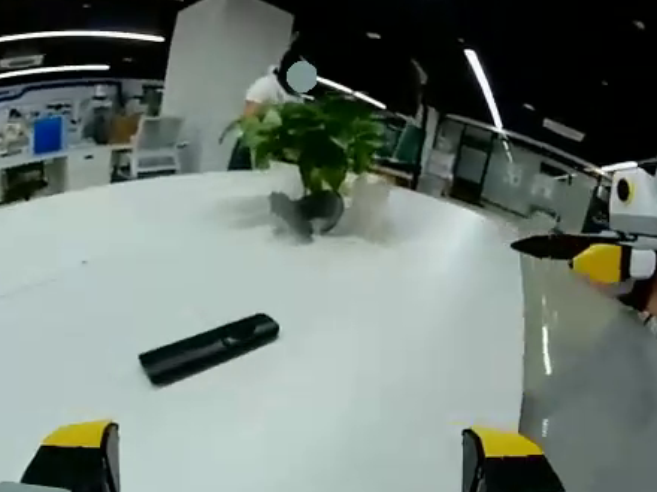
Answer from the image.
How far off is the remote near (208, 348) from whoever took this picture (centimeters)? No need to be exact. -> about 27 cm
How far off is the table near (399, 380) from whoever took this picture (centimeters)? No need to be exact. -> about 29 cm
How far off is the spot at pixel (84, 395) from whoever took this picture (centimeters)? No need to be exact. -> about 18 cm
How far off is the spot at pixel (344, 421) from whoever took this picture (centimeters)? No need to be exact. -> about 24 cm
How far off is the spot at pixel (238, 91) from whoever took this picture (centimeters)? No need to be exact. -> about 276 cm
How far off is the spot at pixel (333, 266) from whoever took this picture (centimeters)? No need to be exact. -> about 53 cm
